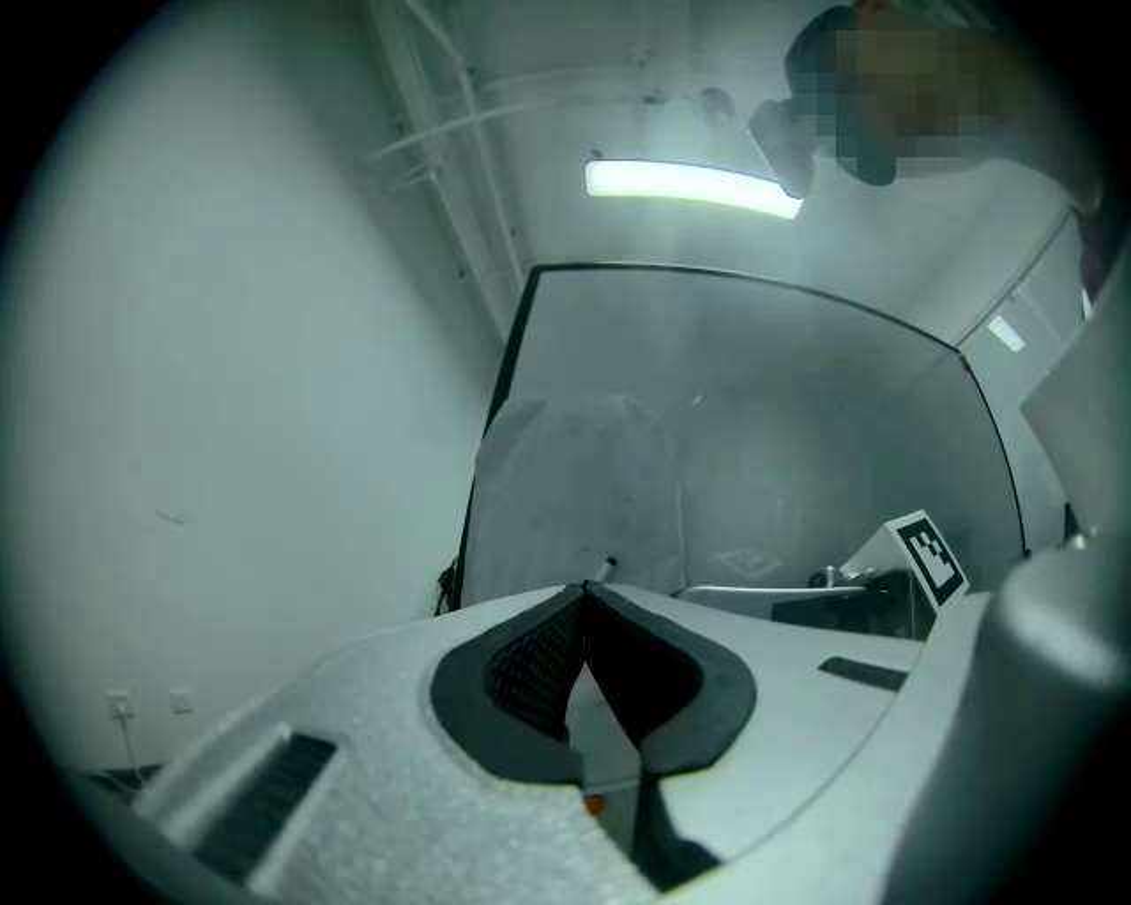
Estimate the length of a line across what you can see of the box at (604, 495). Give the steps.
True size ≈ 21.2 cm
Endpoints: (472, 503), (680, 491)
Size in the image = √((680 - 472)² + (503 - 491)²) = 208 px
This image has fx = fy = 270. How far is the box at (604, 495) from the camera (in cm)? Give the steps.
Depth = focal length · true size / size in the image = 270 · 21.2 / 208 = 27.5 cm
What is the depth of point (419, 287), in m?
1.626
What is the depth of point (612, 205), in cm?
157.5
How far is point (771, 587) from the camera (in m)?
0.207
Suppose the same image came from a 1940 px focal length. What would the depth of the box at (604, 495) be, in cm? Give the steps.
Depth = focal length · true size / size in the image = 1940 · 21.2 / 208 = 197.7 cm
